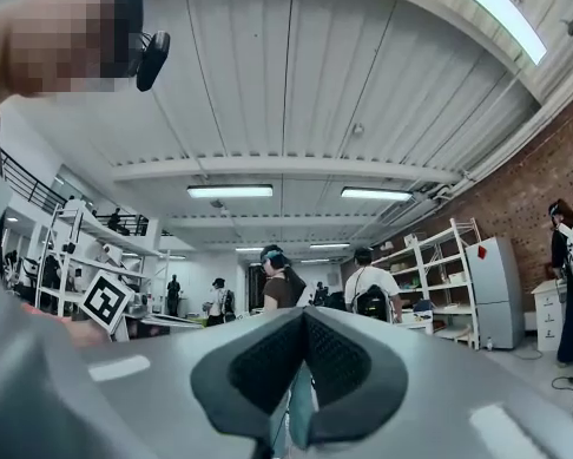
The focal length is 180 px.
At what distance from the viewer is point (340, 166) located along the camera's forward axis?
215.1 cm

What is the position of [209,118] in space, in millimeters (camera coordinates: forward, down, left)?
(1613, -1146, 834)

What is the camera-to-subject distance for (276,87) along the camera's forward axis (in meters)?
1.330

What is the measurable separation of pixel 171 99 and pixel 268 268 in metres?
1.833

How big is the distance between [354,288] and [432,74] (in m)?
2.238

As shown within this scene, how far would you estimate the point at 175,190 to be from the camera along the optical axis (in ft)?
9.307

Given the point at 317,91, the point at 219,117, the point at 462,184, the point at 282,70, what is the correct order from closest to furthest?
the point at 282,70 < the point at 317,91 < the point at 219,117 < the point at 462,184

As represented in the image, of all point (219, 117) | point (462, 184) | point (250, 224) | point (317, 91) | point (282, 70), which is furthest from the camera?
point (250, 224)

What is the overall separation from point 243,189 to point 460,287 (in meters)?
3.986

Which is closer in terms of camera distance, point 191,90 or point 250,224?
point 191,90

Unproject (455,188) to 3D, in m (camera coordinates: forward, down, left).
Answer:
(2.113, -0.653, -2.750)

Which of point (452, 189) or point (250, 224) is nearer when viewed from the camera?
point (452, 189)

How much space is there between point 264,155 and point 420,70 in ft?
6.402

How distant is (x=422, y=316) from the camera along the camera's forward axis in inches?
58.46

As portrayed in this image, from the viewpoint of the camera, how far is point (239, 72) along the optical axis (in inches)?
46.56

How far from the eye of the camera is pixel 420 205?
9.405 ft

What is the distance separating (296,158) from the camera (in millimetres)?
2169

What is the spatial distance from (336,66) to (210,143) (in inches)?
62.79

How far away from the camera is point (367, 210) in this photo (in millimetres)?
3765

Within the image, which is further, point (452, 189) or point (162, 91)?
point (452, 189)

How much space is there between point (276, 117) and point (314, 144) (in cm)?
58.3

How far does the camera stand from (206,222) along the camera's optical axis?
12.718 ft

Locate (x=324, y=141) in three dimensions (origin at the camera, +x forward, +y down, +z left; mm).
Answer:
(1942, -1061, -446)
